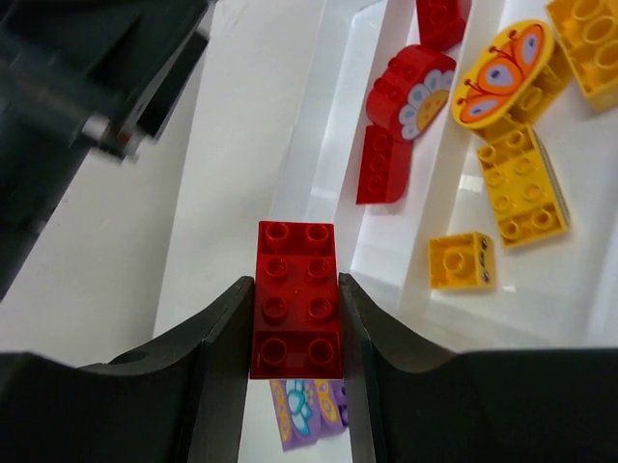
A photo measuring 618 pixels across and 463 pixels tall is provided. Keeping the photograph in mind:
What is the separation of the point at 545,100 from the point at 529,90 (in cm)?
1.8

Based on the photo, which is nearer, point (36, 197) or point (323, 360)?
point (323, 360)

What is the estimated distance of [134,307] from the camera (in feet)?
2.429

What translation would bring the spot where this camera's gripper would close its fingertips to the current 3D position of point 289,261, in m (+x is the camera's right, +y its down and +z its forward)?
(-0.003, -0.008, 0.001)

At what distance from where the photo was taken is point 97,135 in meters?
0.179

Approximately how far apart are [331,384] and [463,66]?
0.233m

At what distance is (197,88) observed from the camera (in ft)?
2.376

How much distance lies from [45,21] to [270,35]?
1.262ft

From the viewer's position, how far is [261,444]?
386mm

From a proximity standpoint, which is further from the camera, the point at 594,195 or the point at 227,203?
the point at 227,203

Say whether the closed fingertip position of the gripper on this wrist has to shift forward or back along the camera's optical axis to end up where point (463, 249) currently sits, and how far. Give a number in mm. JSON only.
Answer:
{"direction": "forward", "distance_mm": 72}

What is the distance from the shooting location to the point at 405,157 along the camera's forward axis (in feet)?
0.918

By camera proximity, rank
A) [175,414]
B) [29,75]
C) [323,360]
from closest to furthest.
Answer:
[175,414]
[323,360]
[29,75]

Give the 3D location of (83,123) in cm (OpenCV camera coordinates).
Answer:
(-10.4, -5.1, 17.3)

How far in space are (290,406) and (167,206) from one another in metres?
0.559

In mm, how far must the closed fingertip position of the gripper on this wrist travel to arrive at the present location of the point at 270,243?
20

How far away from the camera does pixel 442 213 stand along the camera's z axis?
247 millimetres

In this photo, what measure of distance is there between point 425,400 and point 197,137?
0.688 metres

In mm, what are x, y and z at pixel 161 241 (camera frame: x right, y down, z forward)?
(-298, 15, 760)

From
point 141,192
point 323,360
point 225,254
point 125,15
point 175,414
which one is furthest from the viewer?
point 141,192

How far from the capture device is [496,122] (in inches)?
8.47

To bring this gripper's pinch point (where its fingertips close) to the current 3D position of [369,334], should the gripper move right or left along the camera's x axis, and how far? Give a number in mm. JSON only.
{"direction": "right", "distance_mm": 18}

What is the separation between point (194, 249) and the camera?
0.599 meters

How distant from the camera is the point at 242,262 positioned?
473 millimetres

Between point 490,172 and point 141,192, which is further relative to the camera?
point 141,192

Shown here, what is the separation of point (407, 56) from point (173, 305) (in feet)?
1.750

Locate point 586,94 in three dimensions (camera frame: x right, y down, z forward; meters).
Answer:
(0.133, -0.068, 0.182)
